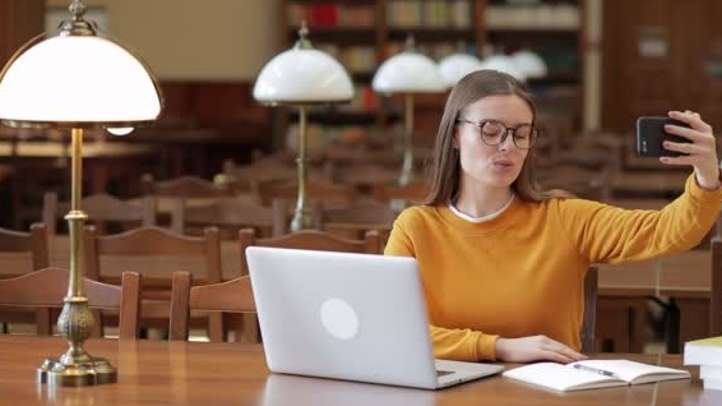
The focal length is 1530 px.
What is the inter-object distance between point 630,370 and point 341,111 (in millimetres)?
12041

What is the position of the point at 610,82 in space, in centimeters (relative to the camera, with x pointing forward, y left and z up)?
(1480, -241, 116)

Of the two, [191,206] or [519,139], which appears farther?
[191,206]

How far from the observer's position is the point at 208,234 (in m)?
4.09

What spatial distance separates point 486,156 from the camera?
2806 mm

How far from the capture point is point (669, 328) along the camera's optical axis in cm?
441

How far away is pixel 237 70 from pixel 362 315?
12.2 meters

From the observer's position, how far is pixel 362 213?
522 cm

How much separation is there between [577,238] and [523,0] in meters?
11.6

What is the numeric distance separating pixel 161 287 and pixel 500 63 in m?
5.11

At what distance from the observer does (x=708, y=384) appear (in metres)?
2.48

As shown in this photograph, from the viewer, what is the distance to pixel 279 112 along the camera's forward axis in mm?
14403

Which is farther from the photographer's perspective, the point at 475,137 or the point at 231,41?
the point at 231,41

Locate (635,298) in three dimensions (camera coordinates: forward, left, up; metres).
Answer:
(4.13, -0.74, -0.26)

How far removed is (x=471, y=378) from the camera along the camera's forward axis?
2546 mm

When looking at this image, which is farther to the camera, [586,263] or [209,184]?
[209,184]

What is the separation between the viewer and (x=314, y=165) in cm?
989

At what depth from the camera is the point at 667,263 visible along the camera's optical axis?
14.5 feet

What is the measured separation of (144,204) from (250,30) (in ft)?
30.0

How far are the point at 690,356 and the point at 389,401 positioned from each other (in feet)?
1.62

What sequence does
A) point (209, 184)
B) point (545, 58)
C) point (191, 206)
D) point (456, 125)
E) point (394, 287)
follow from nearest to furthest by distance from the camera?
point (394, 287)
point (456, 125)
point (191, 206)
point (209, 184)
point (545, 58)

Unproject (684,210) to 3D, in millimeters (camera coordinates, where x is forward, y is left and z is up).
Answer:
(2651, -559, -12)

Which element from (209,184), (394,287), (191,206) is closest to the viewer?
(394,287)
